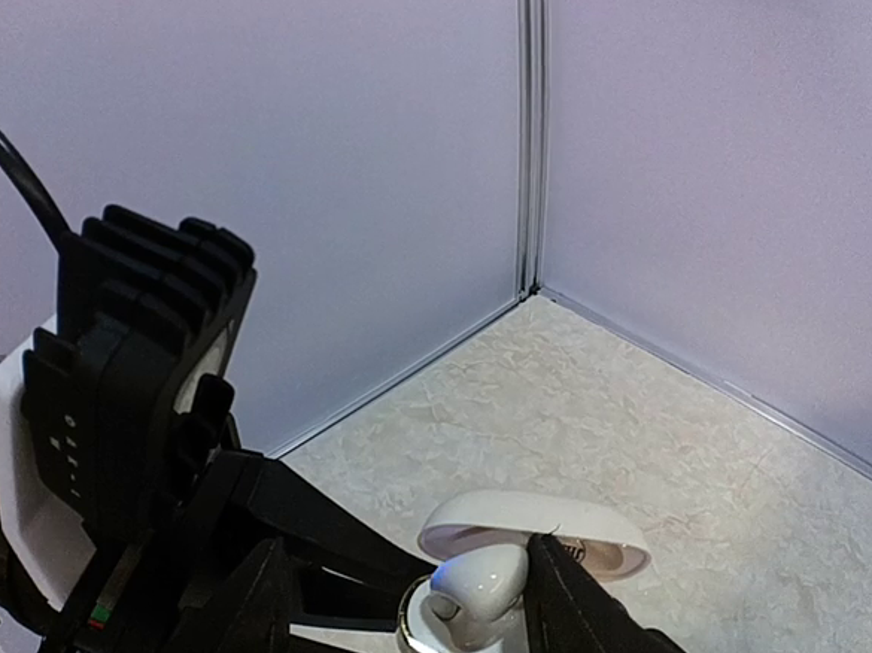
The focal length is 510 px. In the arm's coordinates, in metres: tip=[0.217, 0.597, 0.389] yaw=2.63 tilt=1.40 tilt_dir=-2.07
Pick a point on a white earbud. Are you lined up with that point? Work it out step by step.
White earbud: at (479, 586)
Where the gripper would land if lowered straight down: (411, 585)
Error right in the image ≈ 0.014 m
Error up in the image ≈ -0.008 m
Image right, in the arm's axes = (cos(yaw), sin(yaw)) = (cos(2.63), sin(2.63)) = (-0.872, 0.490)
Image up, in the arm's axes = (-sin(yaw), cos(yaw)) = (-0.490, -0.872)
Move = error right × image right + error up × image up = 0.014 × (-0.872, 0.490) + (-0.008) × (-0.490, -0.872) = (-0.008, 0.014) m
Target = tip + move = (0.217, 0.597) + (-0.008, 0.014) = (0.209, 0.611) m
Distance to move = √((-0.008)² + 0.014²) = 0.016 m
Lined up (within 0.02 m)? 0.016 < 0.02, so yes
